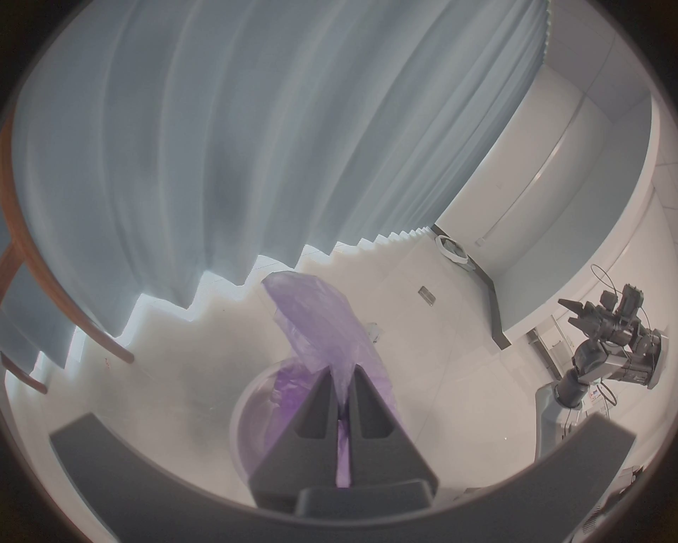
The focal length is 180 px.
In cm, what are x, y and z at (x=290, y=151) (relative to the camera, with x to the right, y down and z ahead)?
(-11.0, -27.7, 36.7)

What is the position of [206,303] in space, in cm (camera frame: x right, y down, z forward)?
(-37.3, 9.0, 44.2)

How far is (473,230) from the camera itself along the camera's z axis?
1.781 meters

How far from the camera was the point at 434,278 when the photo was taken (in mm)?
1217

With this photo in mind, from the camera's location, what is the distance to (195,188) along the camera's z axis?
26.6 cm

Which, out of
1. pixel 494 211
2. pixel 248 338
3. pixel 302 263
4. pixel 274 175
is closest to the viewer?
pixel 274 175

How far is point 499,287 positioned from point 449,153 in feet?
4.919

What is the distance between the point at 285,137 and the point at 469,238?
2.244 metres

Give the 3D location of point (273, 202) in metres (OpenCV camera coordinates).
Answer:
(-0.174, -0.186, 0.461)

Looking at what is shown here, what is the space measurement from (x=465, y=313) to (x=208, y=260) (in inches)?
56.36

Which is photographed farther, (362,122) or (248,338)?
(248,338)

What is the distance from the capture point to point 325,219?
67.0cm

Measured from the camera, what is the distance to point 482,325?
1.097 m

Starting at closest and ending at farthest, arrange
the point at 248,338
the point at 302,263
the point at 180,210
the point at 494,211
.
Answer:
the point at 180,210 → the point at 248,338 → the point at 302,263 → the point at 494,211

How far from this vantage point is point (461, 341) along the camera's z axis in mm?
860

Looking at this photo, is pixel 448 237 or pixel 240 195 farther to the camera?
pixel 448 237

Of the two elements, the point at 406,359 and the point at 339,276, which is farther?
the point at 339,276

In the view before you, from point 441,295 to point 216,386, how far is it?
1239 mm

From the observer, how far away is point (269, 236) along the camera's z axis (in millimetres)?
542

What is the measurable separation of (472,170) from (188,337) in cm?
224.4

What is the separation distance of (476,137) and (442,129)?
602 mm

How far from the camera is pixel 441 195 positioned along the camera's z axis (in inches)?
50.97

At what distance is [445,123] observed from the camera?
581 mm
